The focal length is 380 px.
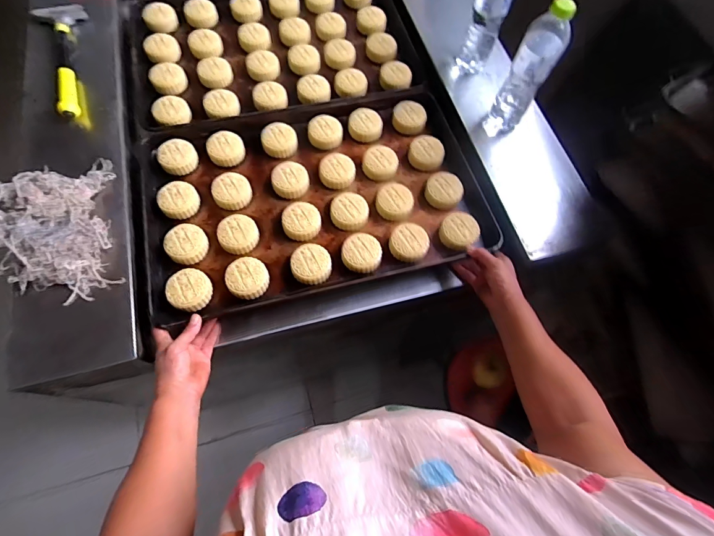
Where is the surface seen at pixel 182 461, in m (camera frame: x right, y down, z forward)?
(-0.204, 0.226, 0.434)

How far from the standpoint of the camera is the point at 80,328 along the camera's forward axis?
566 mm

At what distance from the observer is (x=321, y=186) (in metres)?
0.728

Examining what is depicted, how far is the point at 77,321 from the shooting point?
57.1 cm

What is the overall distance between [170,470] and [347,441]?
0.222 m

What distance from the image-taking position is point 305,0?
914 mm

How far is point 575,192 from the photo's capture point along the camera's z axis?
0.720 metres

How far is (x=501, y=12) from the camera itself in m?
0.691

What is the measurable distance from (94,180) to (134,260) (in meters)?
0.169

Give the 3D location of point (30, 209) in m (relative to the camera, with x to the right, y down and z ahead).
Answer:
(-0.500, -0.089, 0.574)

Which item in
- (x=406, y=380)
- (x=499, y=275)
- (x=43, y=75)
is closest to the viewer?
(x=499, y=275)

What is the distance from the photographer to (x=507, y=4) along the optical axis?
0.680 metres

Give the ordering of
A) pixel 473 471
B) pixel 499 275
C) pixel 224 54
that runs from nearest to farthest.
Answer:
1. pixel 473 471
2. pixel 499 275
3. pixel 224 54

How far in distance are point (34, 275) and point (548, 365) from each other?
74.6 centimetres

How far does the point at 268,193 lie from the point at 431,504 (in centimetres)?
58.5

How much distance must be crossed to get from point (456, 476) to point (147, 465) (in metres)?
0.338

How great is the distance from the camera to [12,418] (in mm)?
1363

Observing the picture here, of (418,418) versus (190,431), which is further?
(190,431)

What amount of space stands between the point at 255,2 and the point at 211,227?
58.9 cm

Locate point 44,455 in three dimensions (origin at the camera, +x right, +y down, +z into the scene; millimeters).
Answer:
(-1194, 718, 1418)

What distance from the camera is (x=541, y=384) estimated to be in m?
0.484

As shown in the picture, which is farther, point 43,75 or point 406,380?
point 406,380

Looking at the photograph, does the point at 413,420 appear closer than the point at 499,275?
Yes
